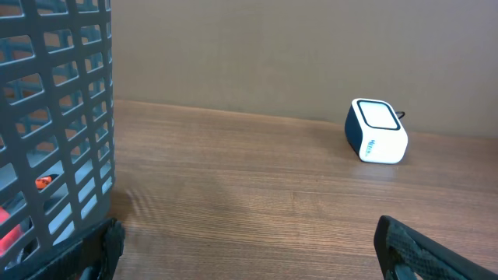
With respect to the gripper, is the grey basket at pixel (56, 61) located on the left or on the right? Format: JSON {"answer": "left"}
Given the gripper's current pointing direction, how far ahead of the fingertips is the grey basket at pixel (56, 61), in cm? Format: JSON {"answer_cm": 10.2}
